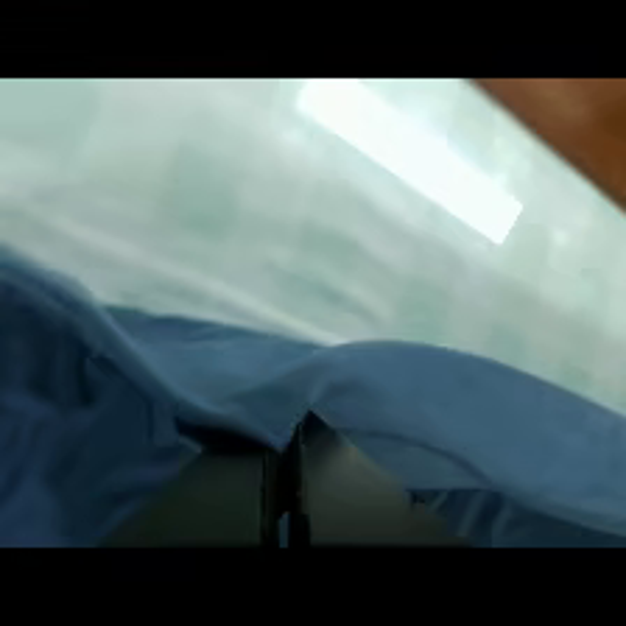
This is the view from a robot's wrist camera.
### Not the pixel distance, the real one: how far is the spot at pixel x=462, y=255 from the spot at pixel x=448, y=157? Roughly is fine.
Estimated: 6 cm.

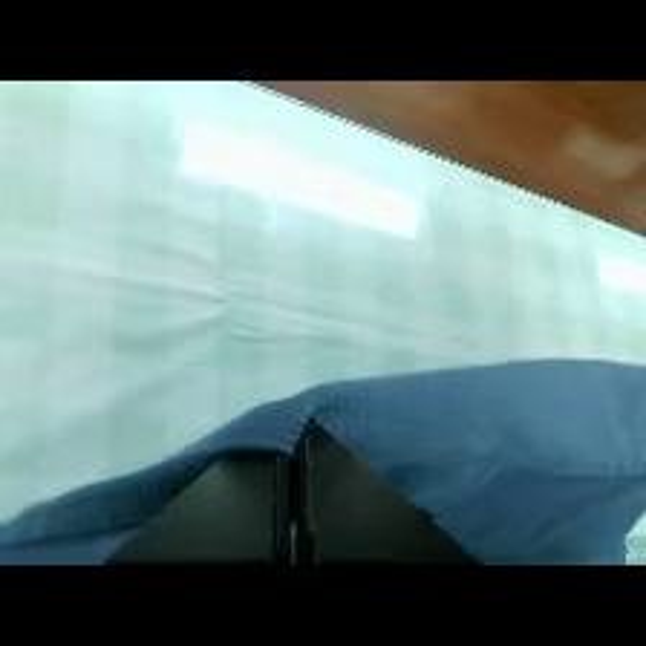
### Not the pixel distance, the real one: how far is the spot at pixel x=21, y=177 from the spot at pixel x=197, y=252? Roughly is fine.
Estimated: 13 cm.

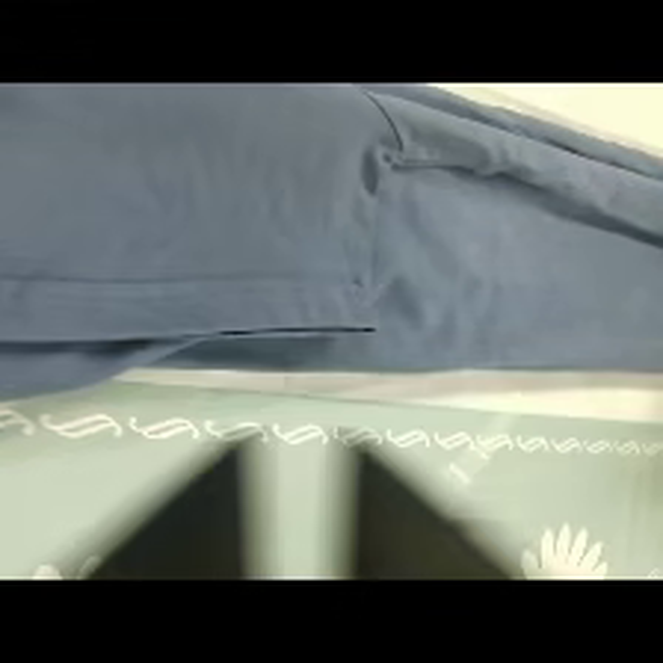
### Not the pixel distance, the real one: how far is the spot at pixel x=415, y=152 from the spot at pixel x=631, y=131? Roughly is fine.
Estimated: 19 cm.

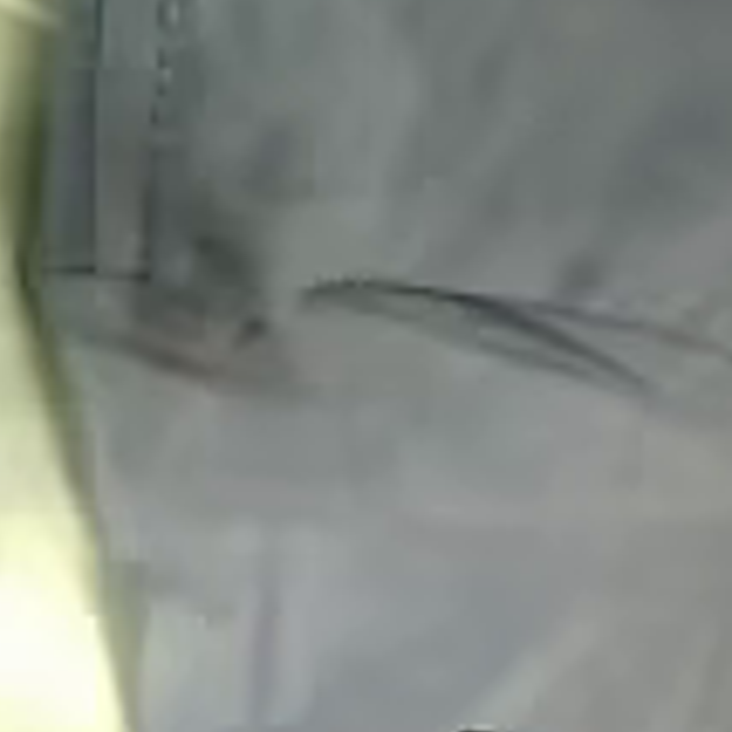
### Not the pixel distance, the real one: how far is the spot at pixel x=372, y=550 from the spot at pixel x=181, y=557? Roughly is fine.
Estimated: 3 cm.

